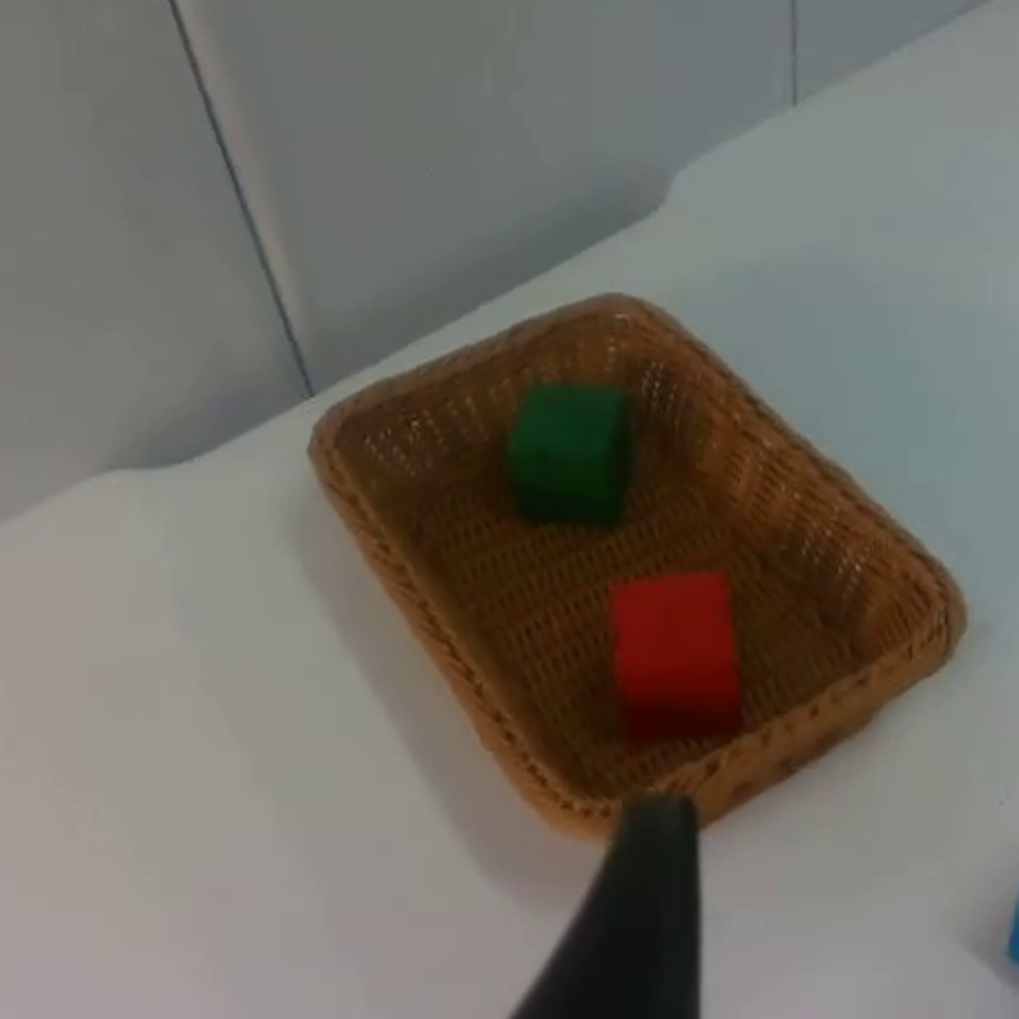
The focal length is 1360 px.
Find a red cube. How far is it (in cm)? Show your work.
Position in the image: (674, 641)
Opposite edges: (669, 576), (682, 736)
Size in the image = √((682 - 669)² + (736 - 576)²) = 161 px
True size ≈ 6.6 cm
Depth = focal length · true size / size in the image = 1360 · 6.6 / 161 = 55.8 cm
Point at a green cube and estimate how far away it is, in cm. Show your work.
Position in the image: (569, 444)
Opposite edges: (569, 384), (569, 520)
Size in the image = 520 - 384 = 136 px
True size ≈ 6.6 cm
Depth = focal length · true size / size in the image = 1360 · 6.6 / 136 = 66.0 cm
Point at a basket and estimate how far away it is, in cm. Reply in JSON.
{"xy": [848, 616], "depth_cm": 60.3}
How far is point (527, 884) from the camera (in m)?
0.549
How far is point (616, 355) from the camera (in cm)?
70.9
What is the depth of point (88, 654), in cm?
65.4
